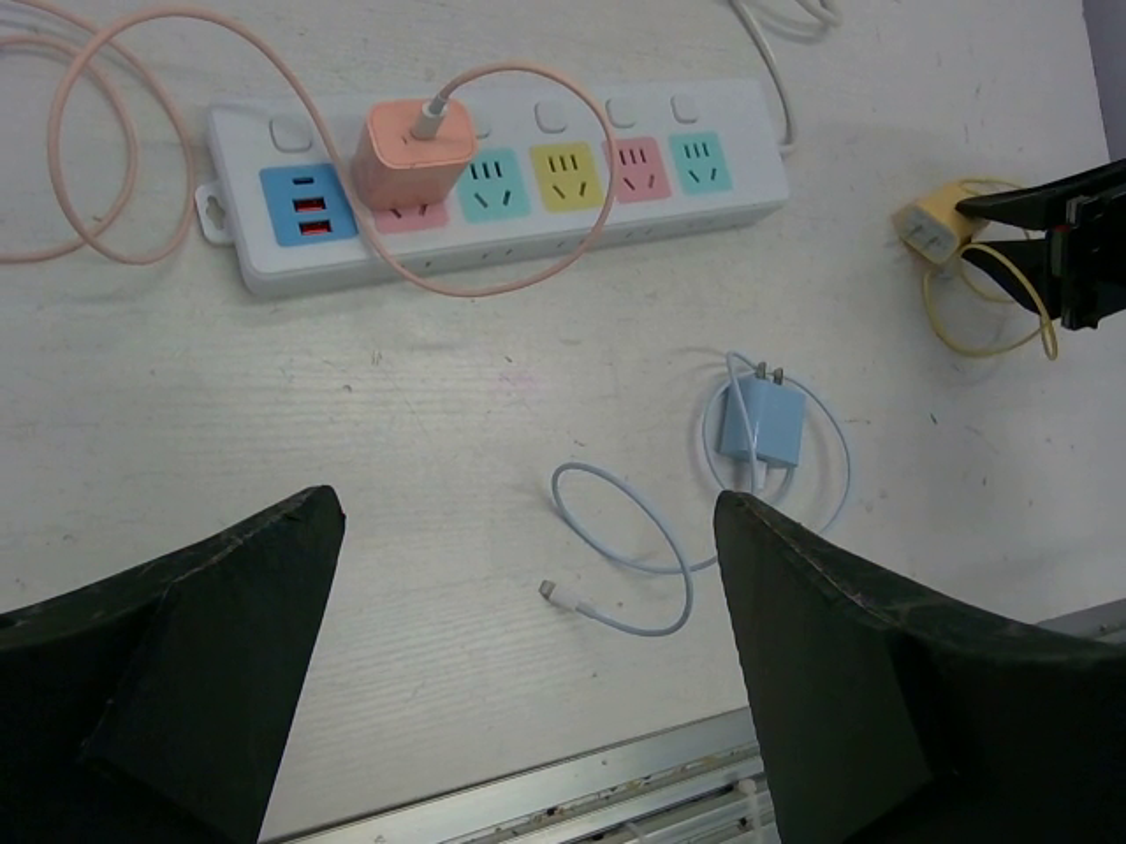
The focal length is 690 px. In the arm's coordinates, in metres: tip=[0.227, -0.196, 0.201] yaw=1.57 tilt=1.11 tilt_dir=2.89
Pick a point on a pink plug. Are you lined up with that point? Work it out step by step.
Pink plug: pixel (409, 155)
Where the gripper would land if it went straight down: (362, 526)
Gap right in the picture ~ -0.003 m
Gap up in the picture ~ 0.141 m
Picture right, in the arm's axes = (cos(yaw), sin(yaw)) = (cos(1.57), sin(1.57)) = (0.001, 1.000)
Picture up, in the arm's axes = (-sin(yaw), cos(yaw)) = (-1.000, 0.001)
Move = gap right * picture right + gap up * picture up = -0.003 * (0.001, 1.000) + 0.141 * (-1.000, 0.001) = (-0.141, -0.003) m
Goal = tip + move = (0.227, -0.196) + (-0.141, -0.003) = (0.086, -0.199) m
Length of the move = sqrt((-0.141)**2 + (-0.003)**2) = 0.141 m
Lined up (within 0.02 m)? 0.141 >= 0.02, so no
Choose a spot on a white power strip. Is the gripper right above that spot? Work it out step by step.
White power strip: pixel (493, 176)
Where the gripper would land if it went straight down: (362, 526)
Gap right in the picture ~ 0.047 m
Gap up in the picture ~ 0.163 m
Picture right, in the arm's axes = (cos(yaw), sin(yaw)) = (cos(1.57), sin(1.57)) = (0.001, 1.000)
Picture up, in the arm's axes = (-sin(yaw), cos(yaw)) = (-1.000, 0.001)
Move = gap right * picture right + gap up * picture up = 0.047 * (0.001, 1.000) + 0.163 * (-1.000, 0.001) = (-0.163, 0.047) m
Goal = tip + move = (0.227, -0.196) + (-0.163, 0.047) = (0.064, -0.149) m
Length of the move = sqrt((-0.163)**2 + 0.047**2) = 0.170 m
Lined up (within 0.02 m)? 0.170 >= 0.02, so no
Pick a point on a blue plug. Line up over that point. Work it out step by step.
Blue plug: pixel (760, 422)
Where the gripper would land if it went straight down: (362, 526)
Gap right in the picture ~ 0.206 m
Gap up in the picture ~ 0.057 m
Picture right, in the arm's axes = (cos(yaw), sin(yaw)) = (cos(1.57), sin(1.57)) = (0.001, 1.000)
Picture up, in the arm's axes = (-sin(yaw), cos(yaw)) = (-1.000, 0.001)
Move = gap right * picture right + gap up * picture up = 0.206 * (0.001, 1.000) + 0.057 * (-1.000, 0.001) = (-0.057, 0.206) m
Goal = tip + move = (0.227, -0.196) + (-0.057, 0.206) = (0.170, 0.010) m
Length of the move = sqrt((-0.057)**2 + 0.206**2) = 0.214 m
Lined up already (within 0.02 m)? 0.214 >= 0.02, so no
